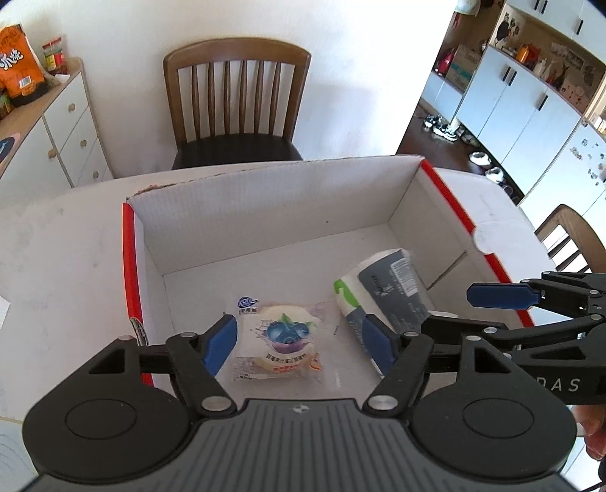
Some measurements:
Taking depth into account, the point at <438, 112> and the point at <200, 36> are 2.389m apart.
The depth of the point at <80, 132> is 0.616m.
The camera's distance to the point at <200, 36> comes out to 0.638m.
